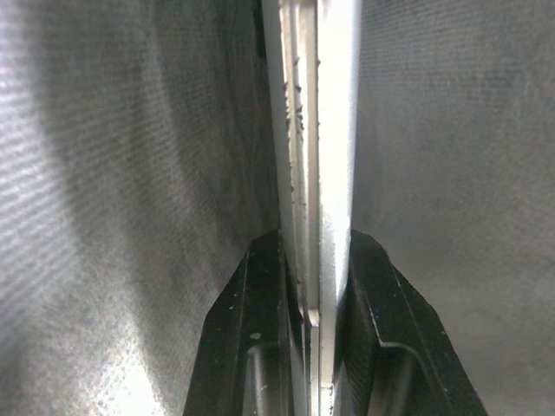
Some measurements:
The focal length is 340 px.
depth from camera for the laptop seen at (316, 173)
Measure in centimetres. Use a full sentence.
Relative to the camera, the laptop seen at (316, 173) sits at a depth of 5.8 centimetres.
Estimate depth: the spot at pixel (188, 116). Measure in centimetres. Use a full sentence.
From the viewpoint of this photo, the spot at pixel (188, 116) is 8.4 centimetres away.
Is the distance from the camera to the spot at pixel (144, 254) smaller than the distance from the camera to the spot at pixel (46, 74)? Yes or no?
no
Compute the depth of the spot at pixel (411, 294) in camera coordinates. Measure in centimetres. Use a full sentence.
As far as I can tell, the spot at pixel (411, 294) is 6.6 centimetres from the camera.
i need the depth for the spot at pixel (85, 245)
Measure in centimetres. Use a full sentence.
Seen from the camera, the spot at pixel (85, 245) lies at a depth of 6.5 centimetres.
What distance is there between the spot at pixel (144, 254) and the spot at pixel (188, 116)? Measure in centimetres. Use a full sentence.
The real-world distance between the spot at pixel (144, 254) and the spot at pixel (188, 116) is approximately 3.5 centimetres.
distance camera the spot at pixel (276, 292)
Measure in centimetres. Use a full sentence.
The spot at pixel (276, 292) has a depth from the camera of 6.6 centimetres.
